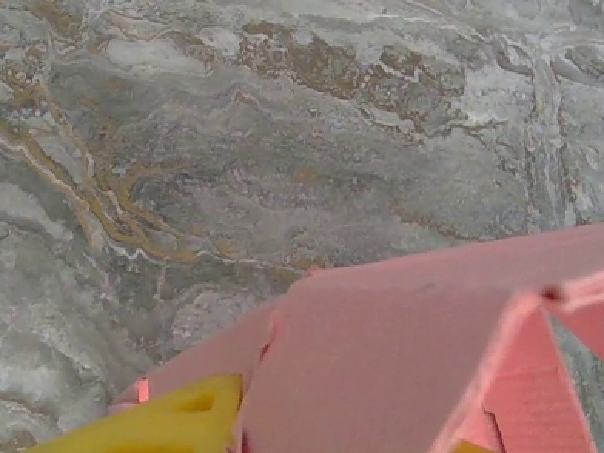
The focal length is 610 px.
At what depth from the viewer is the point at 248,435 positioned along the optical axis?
0.238ft

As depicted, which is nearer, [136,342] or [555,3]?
[136,342]

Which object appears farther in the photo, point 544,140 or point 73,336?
point 544,140

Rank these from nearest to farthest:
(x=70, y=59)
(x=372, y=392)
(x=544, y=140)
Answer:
(x=372, y=392) < (x=70, y=59) < (x=544, y=140)

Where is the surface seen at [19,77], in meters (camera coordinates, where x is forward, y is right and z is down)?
(0.202, -0.100, -0.052)

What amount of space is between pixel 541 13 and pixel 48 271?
0.301 m

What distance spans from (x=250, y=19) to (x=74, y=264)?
128 millimetres

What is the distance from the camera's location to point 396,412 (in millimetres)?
61

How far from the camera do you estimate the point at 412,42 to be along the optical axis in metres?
0.295

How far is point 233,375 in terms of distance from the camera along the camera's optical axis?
9.0 centimetres

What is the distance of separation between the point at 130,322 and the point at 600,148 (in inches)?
10.62

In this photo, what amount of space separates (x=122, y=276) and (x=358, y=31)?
0.520 ft

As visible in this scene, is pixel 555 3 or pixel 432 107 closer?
pixel 432 107

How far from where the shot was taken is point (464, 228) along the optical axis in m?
0.281

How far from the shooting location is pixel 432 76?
295 mm

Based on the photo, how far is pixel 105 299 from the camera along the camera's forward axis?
0.655ft

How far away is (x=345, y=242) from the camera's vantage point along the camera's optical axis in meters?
0.250

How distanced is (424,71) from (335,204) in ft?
0.296

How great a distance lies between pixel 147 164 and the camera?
0.712 ft

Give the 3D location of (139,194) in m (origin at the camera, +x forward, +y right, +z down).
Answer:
(0.213, -0.059, -0.011)

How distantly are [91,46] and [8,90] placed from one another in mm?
36

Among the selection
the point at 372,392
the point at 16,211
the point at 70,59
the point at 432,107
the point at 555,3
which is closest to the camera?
the point at 372,392

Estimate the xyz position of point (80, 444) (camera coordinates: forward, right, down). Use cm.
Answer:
(6.9, -2.5, 2.5)
